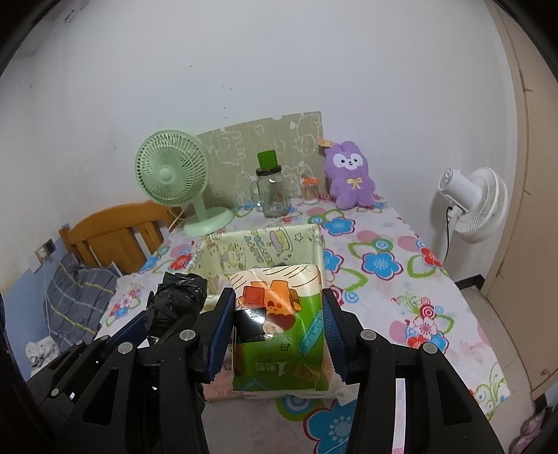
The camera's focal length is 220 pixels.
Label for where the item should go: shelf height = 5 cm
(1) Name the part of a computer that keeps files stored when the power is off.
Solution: The storage drive, such as an SSD
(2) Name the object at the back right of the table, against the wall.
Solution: A plush toy with big eyes
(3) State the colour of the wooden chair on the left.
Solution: Brown
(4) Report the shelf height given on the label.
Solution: The shelf height on the label is 5 cm.
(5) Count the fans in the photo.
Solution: Two
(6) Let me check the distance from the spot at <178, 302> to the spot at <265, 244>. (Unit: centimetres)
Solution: 23.8 centimeters
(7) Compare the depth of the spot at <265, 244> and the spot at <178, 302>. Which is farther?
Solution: the spot at <265, 244>
